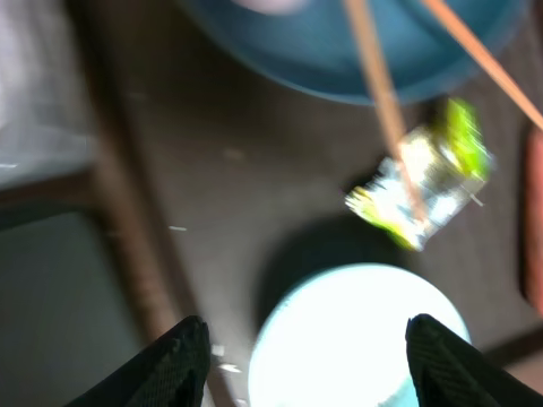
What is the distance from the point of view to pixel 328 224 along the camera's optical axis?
0.232m

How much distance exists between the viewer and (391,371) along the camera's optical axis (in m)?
0.235

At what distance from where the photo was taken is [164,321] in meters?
0.225

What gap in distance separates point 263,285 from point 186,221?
6.1cm

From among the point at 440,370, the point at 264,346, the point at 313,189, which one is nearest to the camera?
the point at 440,370

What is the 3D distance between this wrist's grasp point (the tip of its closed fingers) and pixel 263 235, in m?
0.135

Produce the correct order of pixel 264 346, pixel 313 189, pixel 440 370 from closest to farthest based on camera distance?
1. pixel 440 370
2. pixel 264 346
3. pixel 313 189

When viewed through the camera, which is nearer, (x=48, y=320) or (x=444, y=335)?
(x=444, y=335)

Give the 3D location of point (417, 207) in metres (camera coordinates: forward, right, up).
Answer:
(0.223, 0.092, -0.002)

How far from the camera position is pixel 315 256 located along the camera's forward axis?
23.2cm

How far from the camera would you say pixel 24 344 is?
22.0 cm

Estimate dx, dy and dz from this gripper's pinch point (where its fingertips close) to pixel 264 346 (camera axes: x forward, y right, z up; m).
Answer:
(0.112, -0.011, -0.047)

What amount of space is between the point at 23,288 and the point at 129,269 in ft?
0.189

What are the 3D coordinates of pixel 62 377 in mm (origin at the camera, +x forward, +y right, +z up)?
(223, -120, -101)

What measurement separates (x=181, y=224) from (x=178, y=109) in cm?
6.8

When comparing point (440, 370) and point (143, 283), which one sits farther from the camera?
point (143, 283)

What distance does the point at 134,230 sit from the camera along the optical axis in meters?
0.220

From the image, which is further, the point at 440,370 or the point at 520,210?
the point at 520,210

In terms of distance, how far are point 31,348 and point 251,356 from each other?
12.6 centimetres

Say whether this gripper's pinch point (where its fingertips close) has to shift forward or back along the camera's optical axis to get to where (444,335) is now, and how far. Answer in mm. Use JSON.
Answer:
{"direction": "back", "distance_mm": 20}

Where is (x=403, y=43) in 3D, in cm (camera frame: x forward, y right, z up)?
(22.6, 8.4, 10.2)

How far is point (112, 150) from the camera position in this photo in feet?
0.712

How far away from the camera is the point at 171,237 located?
8.81 inches

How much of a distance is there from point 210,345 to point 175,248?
0.210ft

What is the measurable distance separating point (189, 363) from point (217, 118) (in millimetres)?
165

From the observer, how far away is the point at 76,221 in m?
0.219

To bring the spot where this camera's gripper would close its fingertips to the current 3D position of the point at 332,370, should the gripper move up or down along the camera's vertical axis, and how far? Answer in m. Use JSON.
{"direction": "down", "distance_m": 0.073}
